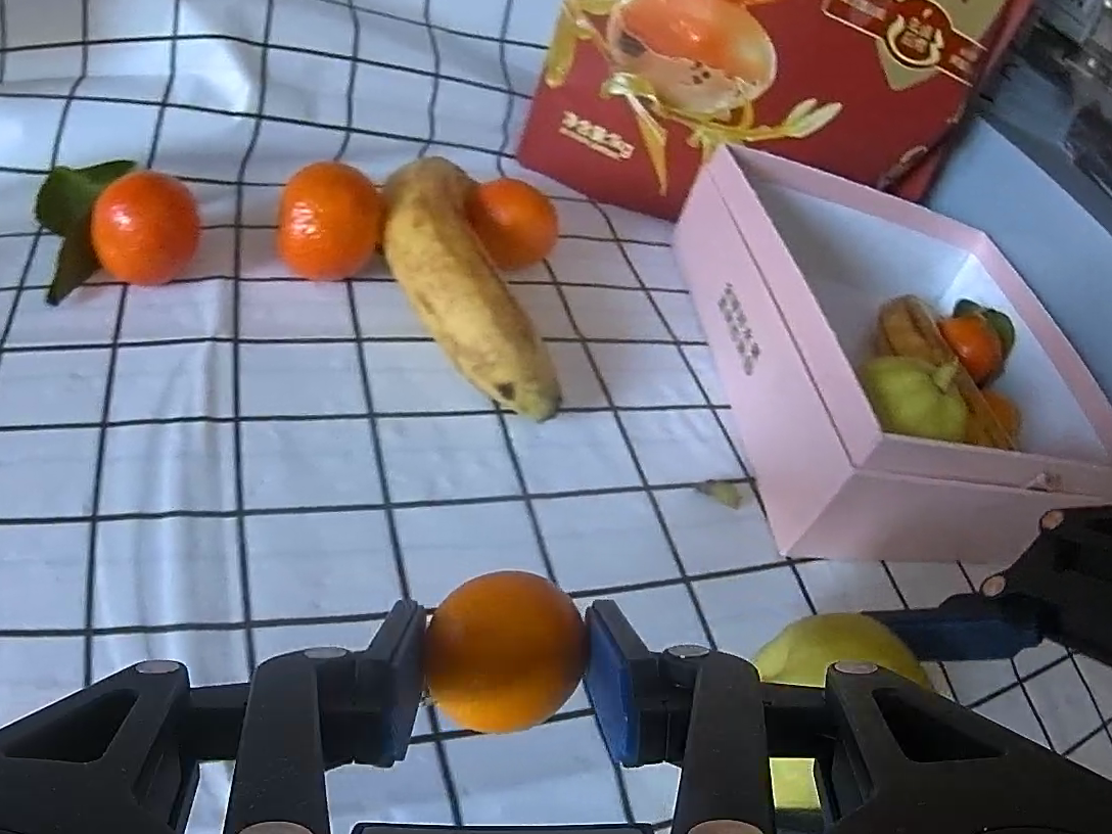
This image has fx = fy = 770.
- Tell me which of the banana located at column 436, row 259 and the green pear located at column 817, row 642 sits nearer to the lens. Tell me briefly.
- The green pear, it seems.
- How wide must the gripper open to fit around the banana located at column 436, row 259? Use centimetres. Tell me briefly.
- Maybe 3.3 cm.
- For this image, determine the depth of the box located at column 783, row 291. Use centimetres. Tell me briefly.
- About 28.3 cm from the camera.
